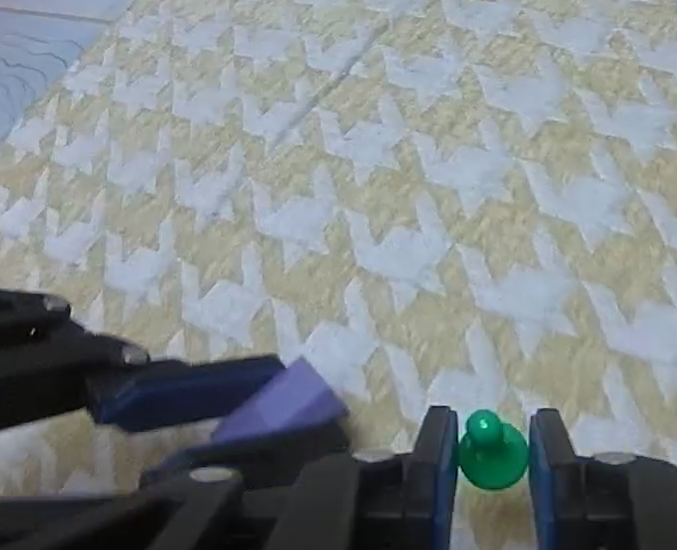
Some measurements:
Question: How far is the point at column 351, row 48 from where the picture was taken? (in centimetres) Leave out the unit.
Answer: 32.2

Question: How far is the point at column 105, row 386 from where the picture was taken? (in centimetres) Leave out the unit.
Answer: 18.1

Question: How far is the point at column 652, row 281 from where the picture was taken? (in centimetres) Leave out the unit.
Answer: 22.1

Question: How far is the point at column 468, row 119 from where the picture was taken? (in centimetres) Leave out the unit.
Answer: 28.1

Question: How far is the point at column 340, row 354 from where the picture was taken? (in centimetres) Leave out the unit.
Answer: 23.8

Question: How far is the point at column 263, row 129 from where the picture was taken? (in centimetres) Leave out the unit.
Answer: 31.0

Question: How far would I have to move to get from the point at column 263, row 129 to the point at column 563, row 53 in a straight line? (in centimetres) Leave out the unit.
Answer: 12.9

